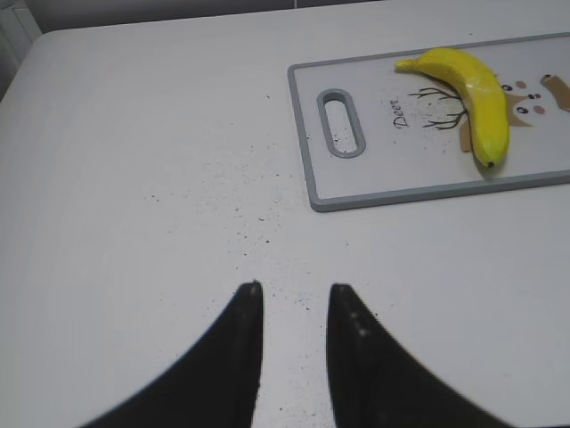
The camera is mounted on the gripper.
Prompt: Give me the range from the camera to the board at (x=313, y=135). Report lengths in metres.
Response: 0.469 m

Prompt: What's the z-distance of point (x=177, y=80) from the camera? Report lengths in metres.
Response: 0.548 m

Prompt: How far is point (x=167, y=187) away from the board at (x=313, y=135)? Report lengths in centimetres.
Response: 16.1 cm

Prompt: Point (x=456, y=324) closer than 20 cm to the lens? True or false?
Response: false

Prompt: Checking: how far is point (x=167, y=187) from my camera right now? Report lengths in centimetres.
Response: 44.2 cm

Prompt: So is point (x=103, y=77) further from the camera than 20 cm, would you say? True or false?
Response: true

